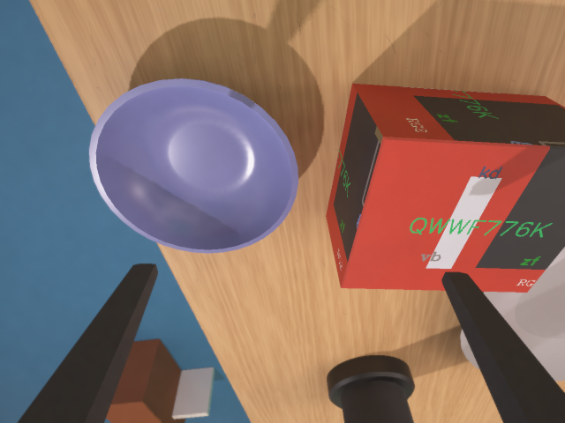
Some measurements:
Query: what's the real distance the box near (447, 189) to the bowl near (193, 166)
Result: Estimated: 13.2 cm.
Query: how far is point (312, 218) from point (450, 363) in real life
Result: Around 25.6 cm, point to point.
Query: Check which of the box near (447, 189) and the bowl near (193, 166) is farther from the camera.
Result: The bowl is farther.
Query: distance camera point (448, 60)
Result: It's about 16.7 cm away.
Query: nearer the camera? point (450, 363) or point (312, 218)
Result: Point (312, 218) is closest.
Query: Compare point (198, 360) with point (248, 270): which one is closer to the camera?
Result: Point (248, 270) is closest.
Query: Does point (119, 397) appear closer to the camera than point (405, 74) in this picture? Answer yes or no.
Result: No.
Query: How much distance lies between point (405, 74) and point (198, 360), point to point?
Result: 194.6 cm or so.
